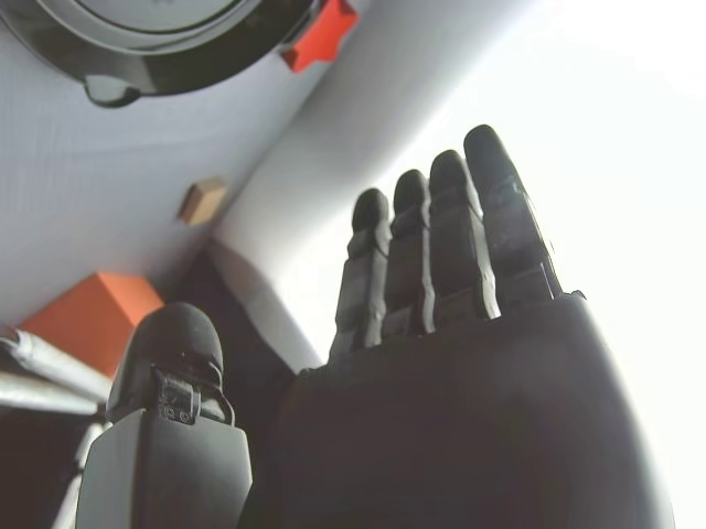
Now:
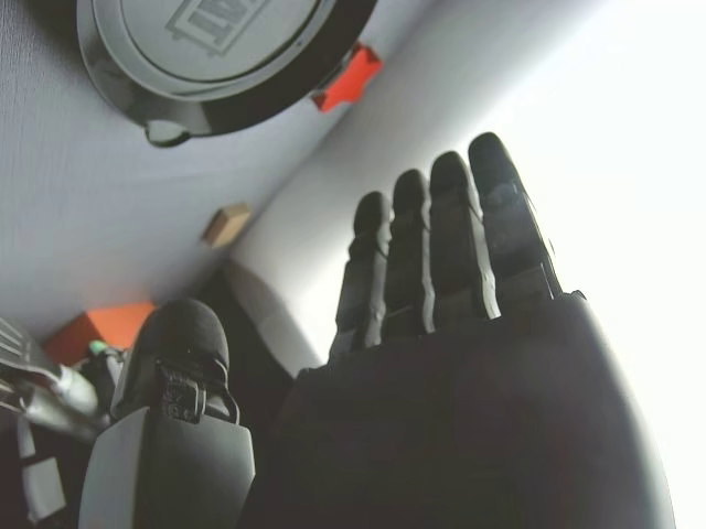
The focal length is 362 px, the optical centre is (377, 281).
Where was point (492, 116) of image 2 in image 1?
[480, 75]
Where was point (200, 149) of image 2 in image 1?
[160, 113]
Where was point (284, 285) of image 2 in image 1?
[269, 266]
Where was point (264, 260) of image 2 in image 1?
[248, 240]
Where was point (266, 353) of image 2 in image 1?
[256, 335]
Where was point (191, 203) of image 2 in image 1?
[159, 176]
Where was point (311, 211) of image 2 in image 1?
[293, 185]
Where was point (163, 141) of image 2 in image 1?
[108, 101]
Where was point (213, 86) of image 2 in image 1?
[163, 38]
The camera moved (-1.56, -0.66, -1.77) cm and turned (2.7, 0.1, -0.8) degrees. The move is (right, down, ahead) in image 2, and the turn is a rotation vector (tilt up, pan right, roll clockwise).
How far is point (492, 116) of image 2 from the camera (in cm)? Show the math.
In image 1: (480, 75)
Lens distortion: small
Corrected for the turn = (480, 75) rotated by (-2.7, -0.1, 0.8) degrees = (479, 99)
Disparity in y = 99 - 116 = -17 px
Pixels from centre = 99 - 281 = -182 px
Depth = (focal length * move down - pixels from centre * move ahead) / disparity = (362 * (-0.66) - (-182) * (-1.77)) / (-17) = (-238.92 - 322.14) / (-17) = -561.06 / (-17) = 33.0 cm
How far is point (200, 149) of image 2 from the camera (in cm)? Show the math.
In image 1: (160, 113)
Lens distortion: small
Corrected for the turn = (160, 113) rotated by (-2.7, -0.1, 0.8) degrees = (166, 130)
Disparity in x = 166 - 200 = -34 px
Pixels from centre = 166 - 377 = -211 px
Depth = (focal length * move right - pixels from centre * move ahead) / disparity = (362 * (-1.56) - (-211) * (-1.77)) / (-34) = (-564.72 - 373.47) / (-34) = -938.19 / (-34) = 27.6 cm
